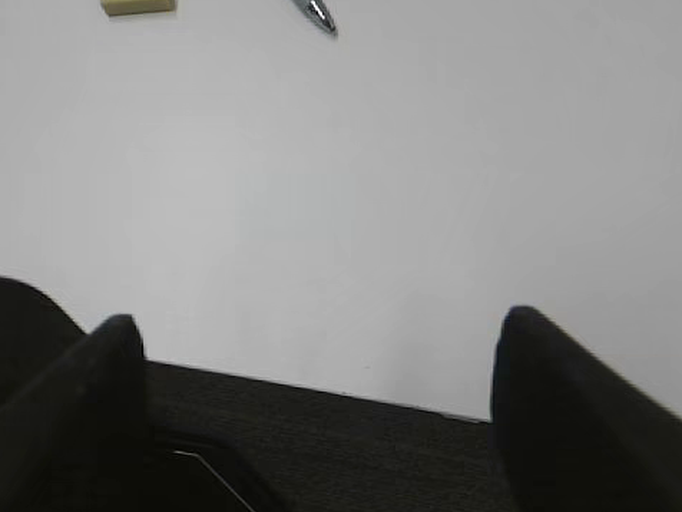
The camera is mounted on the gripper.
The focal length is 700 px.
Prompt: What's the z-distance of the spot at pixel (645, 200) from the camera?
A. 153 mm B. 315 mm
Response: B

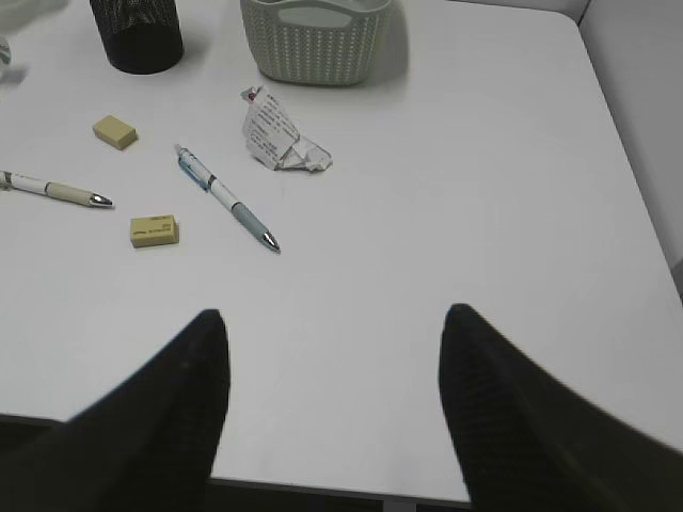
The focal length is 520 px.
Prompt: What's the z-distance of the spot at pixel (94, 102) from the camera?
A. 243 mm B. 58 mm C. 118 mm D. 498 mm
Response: D

